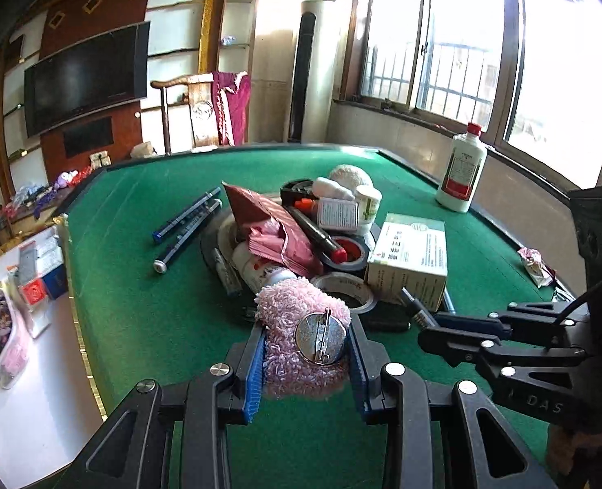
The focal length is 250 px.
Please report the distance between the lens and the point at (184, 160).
51.2 cm.
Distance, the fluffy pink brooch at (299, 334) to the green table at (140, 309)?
17.0 cm.
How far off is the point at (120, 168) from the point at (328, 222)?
54.6 cm.
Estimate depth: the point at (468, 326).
13.1 cm.
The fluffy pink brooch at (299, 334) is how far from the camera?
9.1 cm.
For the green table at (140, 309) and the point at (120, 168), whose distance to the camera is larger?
The point at (120, 168).
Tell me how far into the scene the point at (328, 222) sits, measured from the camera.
25.7 cm.
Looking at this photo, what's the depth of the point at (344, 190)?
27.9 cm.
